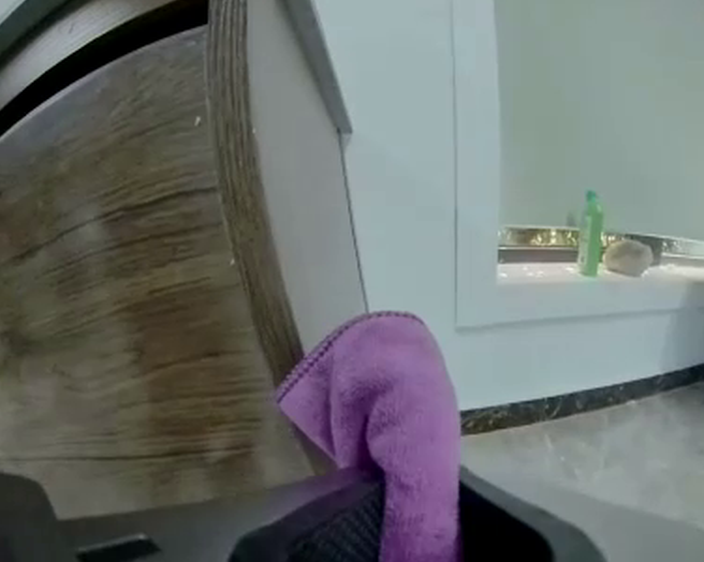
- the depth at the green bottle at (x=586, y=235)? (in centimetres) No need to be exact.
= 64
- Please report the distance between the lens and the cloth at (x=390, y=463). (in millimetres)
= 79
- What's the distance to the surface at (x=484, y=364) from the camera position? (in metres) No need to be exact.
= 0.63
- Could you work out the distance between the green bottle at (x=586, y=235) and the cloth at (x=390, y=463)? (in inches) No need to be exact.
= 35
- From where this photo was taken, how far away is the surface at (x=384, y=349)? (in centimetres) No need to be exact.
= 10
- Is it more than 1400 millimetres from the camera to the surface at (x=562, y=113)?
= Nope
